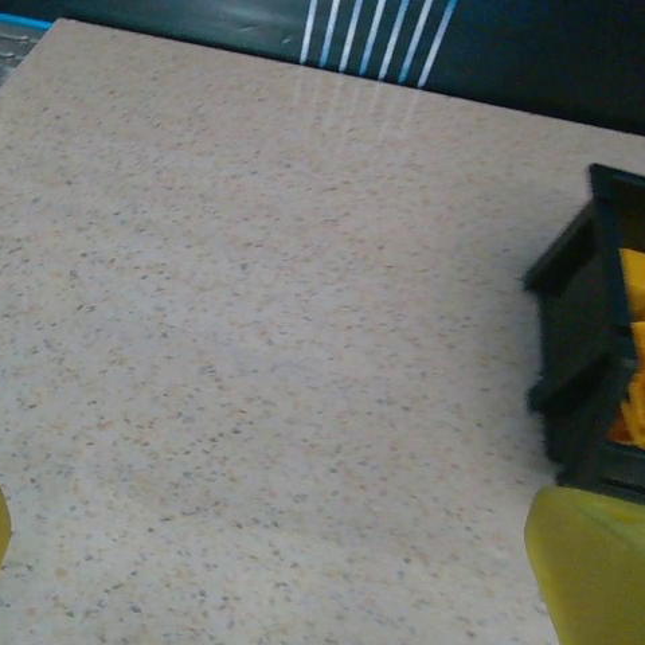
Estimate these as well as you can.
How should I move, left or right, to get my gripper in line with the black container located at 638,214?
right

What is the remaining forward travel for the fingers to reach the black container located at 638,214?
24.0 centimetres

